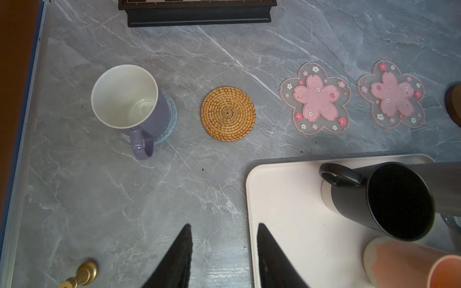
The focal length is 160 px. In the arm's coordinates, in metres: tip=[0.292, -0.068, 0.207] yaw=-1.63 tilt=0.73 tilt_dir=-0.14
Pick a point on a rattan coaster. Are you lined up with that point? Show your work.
Rattan coaster: at (228, 112)
Spot straight below the gripper: (215, 203)
Gap right in the image ≈ 0.024 m
Gap up in the image ≈ 0.157 m
Image right, in the arm's axes = (cos(yaw), sin(yaw)) = (cos(-1.63), sin(-1.63)) = (-0.059, -0.998)
Image up, in the arm's axes = (-sin(yaw), cos(yaw)) = (0.998, -0.059)
Move = gap right * image right + gap up * image up = 0.024 * (-0.059, -0.998) + 0.157 * (0.998, -0.059) = (0.155, -0.033) m
New position = tip + move = (0.292, -0.068) + (0.155, -0.033) = (0.447, -0.101) m
Distance to move = sqrt(0.155^2 + (-0.033)^2) = 0.158 m
Lined up (within 0.02 m)? 0.158 >= 0.02, so no
